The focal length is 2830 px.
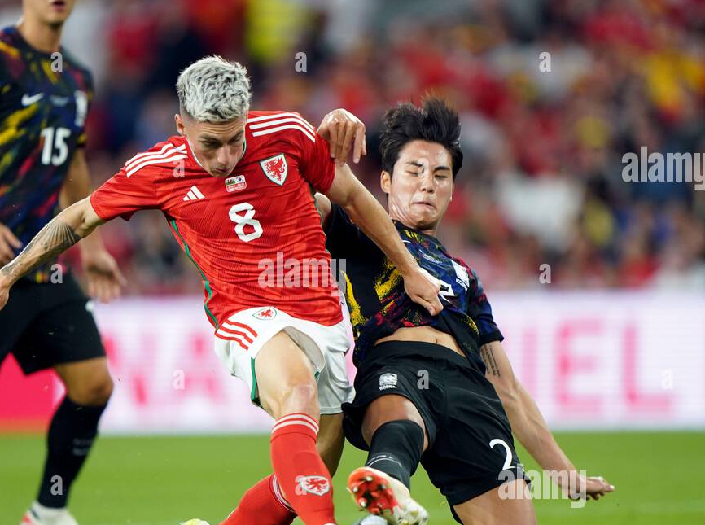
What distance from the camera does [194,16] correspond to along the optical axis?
3337 cm

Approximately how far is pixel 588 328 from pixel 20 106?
13.0 metres

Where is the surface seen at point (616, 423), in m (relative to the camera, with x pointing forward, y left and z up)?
(25.85, -2.41, -1.47)

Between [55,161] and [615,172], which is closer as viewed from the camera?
[55,161]

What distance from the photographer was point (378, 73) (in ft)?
107

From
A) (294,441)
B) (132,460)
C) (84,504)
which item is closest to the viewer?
(294,441)

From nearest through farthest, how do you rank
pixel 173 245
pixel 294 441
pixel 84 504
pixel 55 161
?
pixel 294 441, pixel 55 161, pixel 84 504, pixel 173 245

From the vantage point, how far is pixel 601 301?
85.9 feet

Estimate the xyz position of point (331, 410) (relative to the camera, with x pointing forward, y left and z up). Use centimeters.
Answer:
(1055, 8, -55)

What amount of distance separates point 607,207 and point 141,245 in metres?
4.93

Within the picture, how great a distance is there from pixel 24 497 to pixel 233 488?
1382mm

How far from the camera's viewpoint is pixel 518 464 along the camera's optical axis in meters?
10.5

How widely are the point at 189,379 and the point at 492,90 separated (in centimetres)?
693

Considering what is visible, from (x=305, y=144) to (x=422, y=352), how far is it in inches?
36.3

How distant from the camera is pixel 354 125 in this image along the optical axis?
10.3 metres

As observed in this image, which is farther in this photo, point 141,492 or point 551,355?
point 551,355

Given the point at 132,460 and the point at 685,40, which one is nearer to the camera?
the point at 132,460

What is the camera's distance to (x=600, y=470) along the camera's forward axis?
2036cm

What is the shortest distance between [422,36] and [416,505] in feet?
84.8

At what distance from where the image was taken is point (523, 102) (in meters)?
32.4

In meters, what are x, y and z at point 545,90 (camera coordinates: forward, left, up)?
(32.62, -2.22, 1.97)

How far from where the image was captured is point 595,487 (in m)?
10.3

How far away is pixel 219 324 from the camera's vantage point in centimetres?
1036
